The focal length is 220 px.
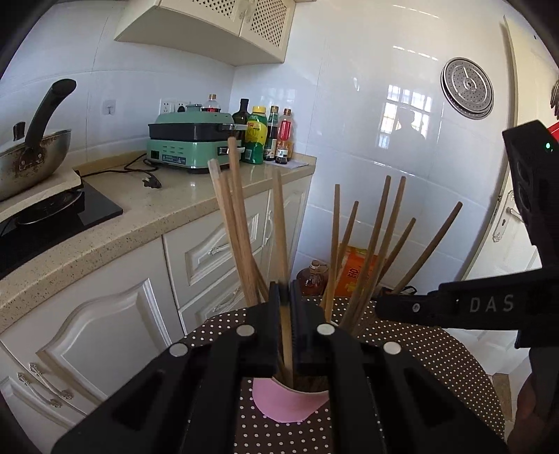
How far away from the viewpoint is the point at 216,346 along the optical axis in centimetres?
6.5

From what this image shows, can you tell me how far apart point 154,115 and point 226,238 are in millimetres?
655

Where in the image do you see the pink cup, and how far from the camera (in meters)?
(290, 401), 0.124 meters

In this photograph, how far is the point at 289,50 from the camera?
0.78m

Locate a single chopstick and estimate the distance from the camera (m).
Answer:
(279, 223), 0.131 m

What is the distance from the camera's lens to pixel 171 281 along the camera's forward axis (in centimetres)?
40.8

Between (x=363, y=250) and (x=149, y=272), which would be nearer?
(x=149, y=272)

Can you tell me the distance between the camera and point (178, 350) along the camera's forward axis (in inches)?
2.42

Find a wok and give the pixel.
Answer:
(31, 153)

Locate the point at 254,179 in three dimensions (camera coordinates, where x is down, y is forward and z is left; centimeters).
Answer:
(-15.6, 60.8, 7.7)

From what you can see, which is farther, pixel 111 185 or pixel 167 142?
pixel 167 142

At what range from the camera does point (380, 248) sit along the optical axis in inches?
5.56

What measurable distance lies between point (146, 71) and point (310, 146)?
82.0 cm

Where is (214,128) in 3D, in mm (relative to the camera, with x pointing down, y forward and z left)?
(-295, 535, 187)

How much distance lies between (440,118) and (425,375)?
3.268ft

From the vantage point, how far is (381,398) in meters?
0.05

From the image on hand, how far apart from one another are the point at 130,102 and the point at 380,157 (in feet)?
3.47

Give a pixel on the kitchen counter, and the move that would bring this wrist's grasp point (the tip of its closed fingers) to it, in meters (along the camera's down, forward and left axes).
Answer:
[174, 199], offset (-0.106, 0.273, 0.219)

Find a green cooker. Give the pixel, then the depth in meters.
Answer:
[192,139], 0.526 meters

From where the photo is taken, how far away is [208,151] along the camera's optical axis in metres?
0.55

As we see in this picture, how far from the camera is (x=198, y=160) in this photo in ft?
1.79

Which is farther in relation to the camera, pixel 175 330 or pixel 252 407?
pixel 175 330
